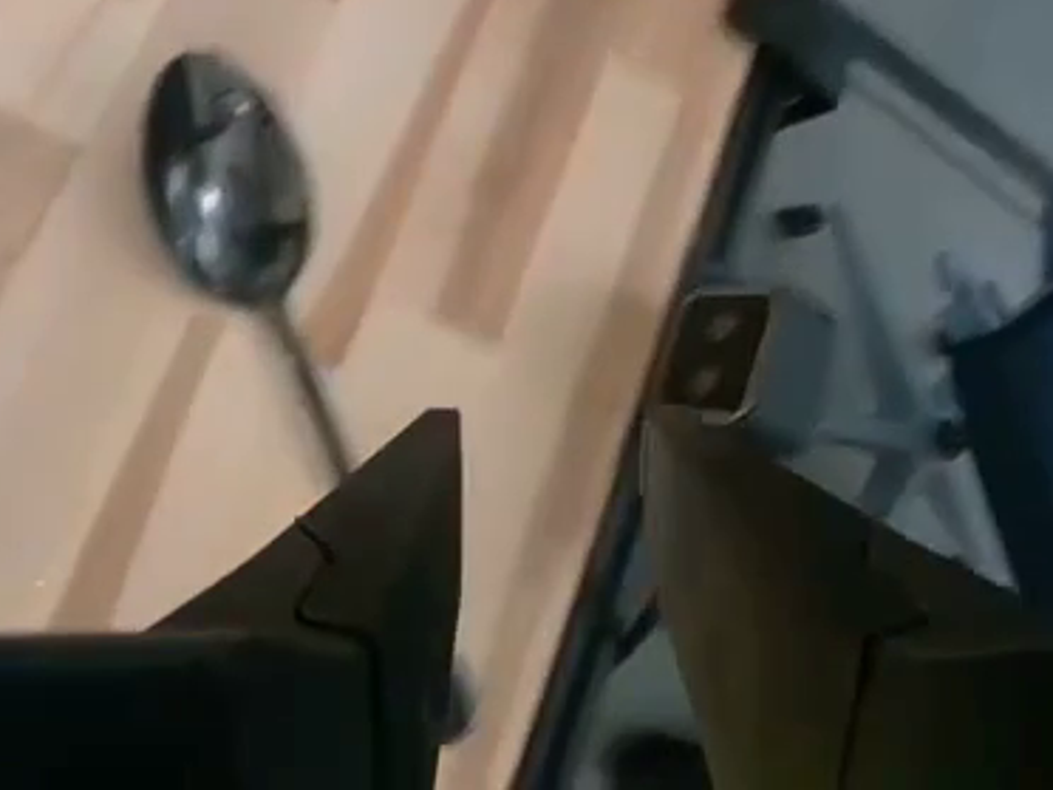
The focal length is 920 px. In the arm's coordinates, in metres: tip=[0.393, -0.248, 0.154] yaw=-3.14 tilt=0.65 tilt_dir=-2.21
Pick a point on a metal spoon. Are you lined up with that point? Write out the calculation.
Metal spoon: pixel (227, 210)
Spot straight below the gripper: (279, 443)
Offset right in the image ≈ -0.019 m
Offset up in the image ≈ 0.060 m
Image right, in the arm's axes = (cos(yaw), sin(yaw)) = (cos(-3.14), sin(-3.14)) = (-1.000, -0.002)
Image up, in the arm's axes = (-sin(yaw), cos(yaw)) = (0.002, -1.000)
Move = offset right * image right + offset up * image up = -0.019 * (-1.000, -0.002) + 0.060 * (0.002, -1.000) = (0.019, -0.060) m
Target = tip + move = (0.393, -0.248) + (0.019, -0.060) = (0.412, -0.308) m
Distance to move = sqrt(0.019^2 + (-0.060)^2) = 0.063 m
Lined up (within 0.02 m)? 0.063 >= 0.02, so no
